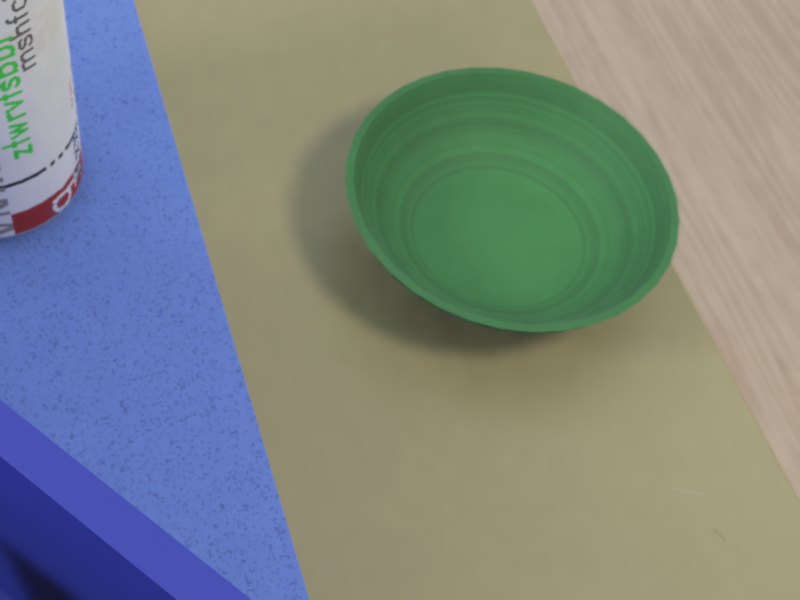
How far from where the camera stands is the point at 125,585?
0.25 metres

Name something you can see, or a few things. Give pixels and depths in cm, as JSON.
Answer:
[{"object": "bowl", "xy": [512, 200], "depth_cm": 45.9}]

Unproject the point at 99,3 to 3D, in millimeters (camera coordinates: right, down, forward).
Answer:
(-127, -125, 494)

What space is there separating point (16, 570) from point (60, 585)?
0.093 ft

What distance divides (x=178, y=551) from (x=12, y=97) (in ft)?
0.61

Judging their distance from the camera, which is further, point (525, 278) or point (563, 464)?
point (525, 278)

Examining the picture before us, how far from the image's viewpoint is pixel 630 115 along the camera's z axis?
137.9cm

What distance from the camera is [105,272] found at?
1.373ft

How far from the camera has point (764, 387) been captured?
3.887 ft

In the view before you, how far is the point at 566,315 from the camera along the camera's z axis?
16.48 inches

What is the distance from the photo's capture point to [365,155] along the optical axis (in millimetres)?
432

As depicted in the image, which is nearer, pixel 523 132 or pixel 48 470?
pixel 48 470

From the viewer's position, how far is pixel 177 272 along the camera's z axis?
16.64 inches

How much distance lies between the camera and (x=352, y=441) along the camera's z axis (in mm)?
394

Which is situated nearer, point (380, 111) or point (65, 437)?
point (65, 437)

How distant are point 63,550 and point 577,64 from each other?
1.24 metres

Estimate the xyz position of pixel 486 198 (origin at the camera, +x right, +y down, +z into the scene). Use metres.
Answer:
(0.034, -0.040, 0.458)

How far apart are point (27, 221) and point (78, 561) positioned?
184 mm
